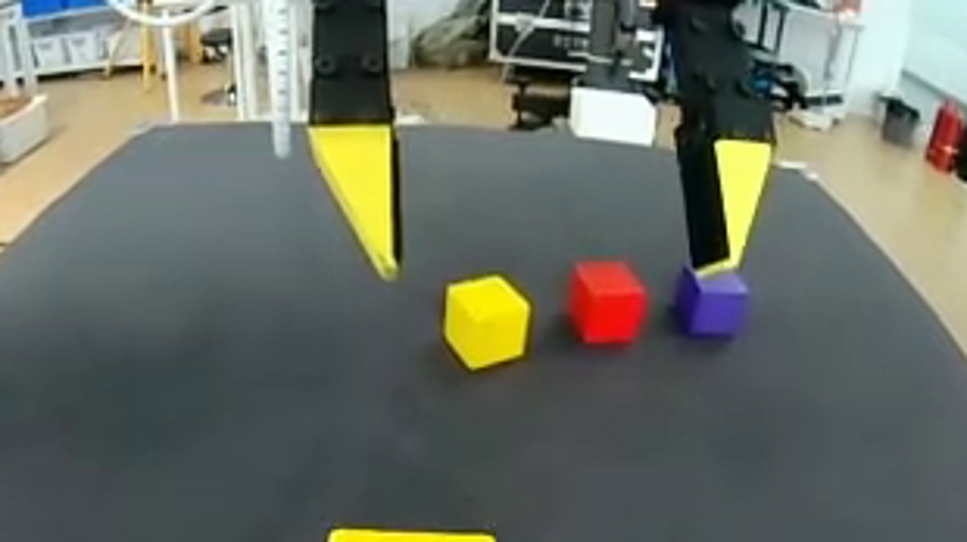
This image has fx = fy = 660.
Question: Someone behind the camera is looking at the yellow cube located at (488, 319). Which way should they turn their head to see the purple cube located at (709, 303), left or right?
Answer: right

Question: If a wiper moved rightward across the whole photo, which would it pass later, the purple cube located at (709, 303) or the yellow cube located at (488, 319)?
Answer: the purple cube

